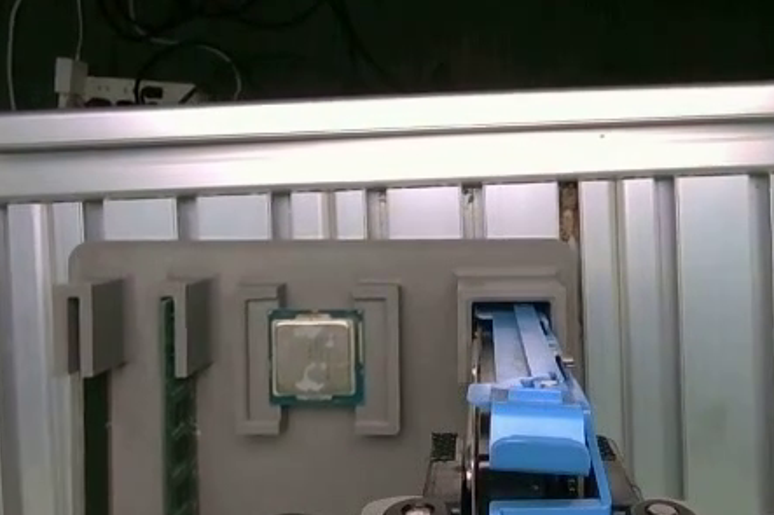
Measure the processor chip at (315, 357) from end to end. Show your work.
True size ≈ 3.5 cm
Endpoints: (315, 313), (315, 402)
Size in the image = 402 - 313 = 89 px
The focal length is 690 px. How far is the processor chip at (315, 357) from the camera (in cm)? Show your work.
Distance = focal length · true size / size in the image = 690 · 3.5 / 89 = 27.1 cm
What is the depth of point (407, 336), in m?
0.279
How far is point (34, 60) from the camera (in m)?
1.118
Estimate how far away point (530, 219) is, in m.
0.289
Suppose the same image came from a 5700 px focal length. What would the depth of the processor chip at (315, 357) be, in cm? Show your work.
Distance = focal length · true size / size in the image = 5700 · 3.5 / 89 = 224.2 cm
